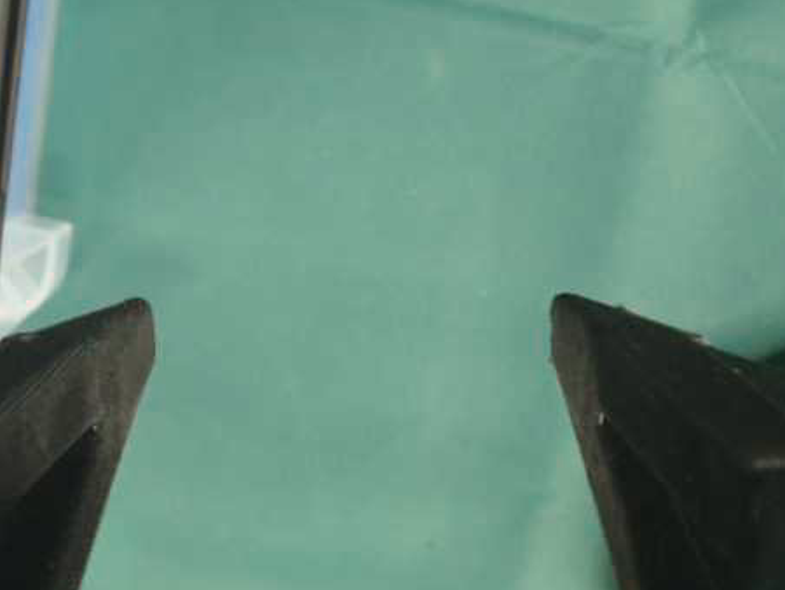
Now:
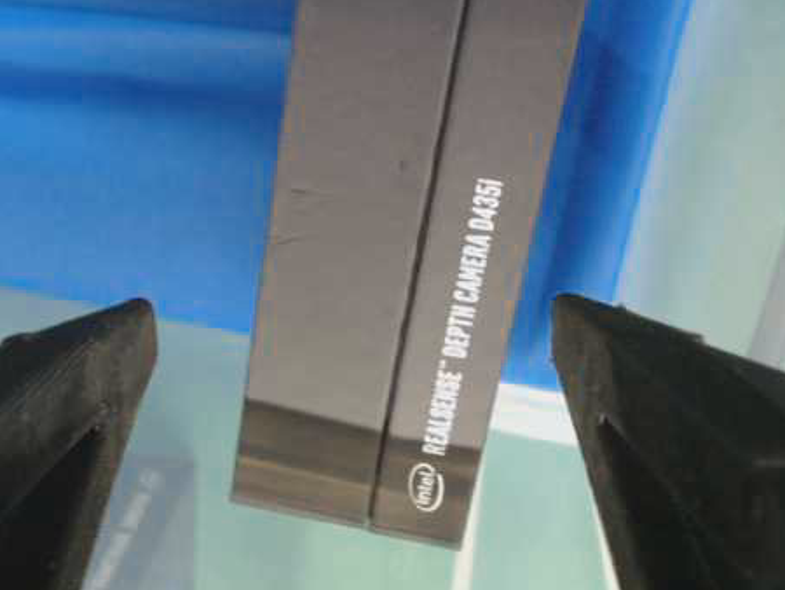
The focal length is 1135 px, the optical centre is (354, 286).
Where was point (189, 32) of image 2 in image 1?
out of view
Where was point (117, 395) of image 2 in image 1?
on the gripper
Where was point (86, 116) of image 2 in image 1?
out of view
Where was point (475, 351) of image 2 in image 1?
out of view
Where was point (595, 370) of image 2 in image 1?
on the gripper
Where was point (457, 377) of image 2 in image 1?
out of view
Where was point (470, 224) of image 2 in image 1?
out of view
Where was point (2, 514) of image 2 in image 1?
on the gripper
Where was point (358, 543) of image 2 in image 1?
out of view
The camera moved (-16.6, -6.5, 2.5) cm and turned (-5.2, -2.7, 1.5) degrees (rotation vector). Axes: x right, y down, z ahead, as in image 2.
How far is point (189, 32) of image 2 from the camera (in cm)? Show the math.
In image 1: out of view, so can't triangulate
Depth ≈ 30.6 cm
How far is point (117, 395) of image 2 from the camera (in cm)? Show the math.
In image 1: it moves with the camera, so can't triangulate
Depth ≈ 14.3 cm
